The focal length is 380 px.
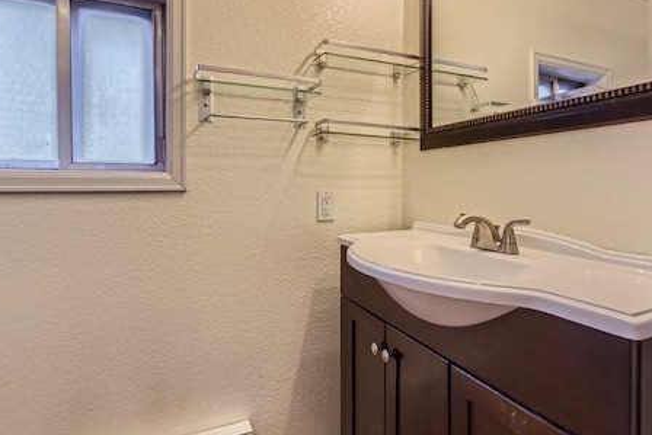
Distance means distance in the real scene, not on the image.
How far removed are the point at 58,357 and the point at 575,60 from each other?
1592mm

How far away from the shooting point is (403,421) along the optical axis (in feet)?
3.13

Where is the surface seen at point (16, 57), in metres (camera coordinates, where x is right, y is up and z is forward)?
(-0.91, 0.48, 1.16)

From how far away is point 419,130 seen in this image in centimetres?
139

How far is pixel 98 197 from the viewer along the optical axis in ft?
3.77

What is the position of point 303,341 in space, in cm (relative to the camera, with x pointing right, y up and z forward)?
(-8, -44, 143)

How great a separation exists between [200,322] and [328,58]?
100 cm

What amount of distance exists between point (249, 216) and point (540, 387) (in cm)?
96

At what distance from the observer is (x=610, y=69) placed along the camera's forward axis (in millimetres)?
800

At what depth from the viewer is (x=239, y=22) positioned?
4.04 ft

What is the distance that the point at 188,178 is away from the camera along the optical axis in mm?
1225

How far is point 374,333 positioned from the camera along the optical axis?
1079 millimetres

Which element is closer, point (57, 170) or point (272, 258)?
point (57, 170)

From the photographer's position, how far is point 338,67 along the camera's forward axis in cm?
137

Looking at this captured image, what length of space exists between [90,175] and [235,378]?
0.78 m

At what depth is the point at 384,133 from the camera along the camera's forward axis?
4.75 ft

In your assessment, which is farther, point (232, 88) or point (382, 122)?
point (382, 122)

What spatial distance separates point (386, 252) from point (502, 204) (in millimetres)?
378

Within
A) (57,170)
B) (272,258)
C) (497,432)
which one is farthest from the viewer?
(272,258)

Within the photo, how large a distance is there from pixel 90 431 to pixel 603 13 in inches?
68.9

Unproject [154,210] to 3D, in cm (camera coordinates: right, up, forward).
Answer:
(-52, 3, 121)

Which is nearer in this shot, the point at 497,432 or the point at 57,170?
the point at 497,432

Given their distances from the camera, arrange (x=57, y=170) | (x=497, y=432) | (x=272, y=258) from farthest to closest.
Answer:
(x=272, y=258) → (x=57, y=170) → (x=497, y=432)
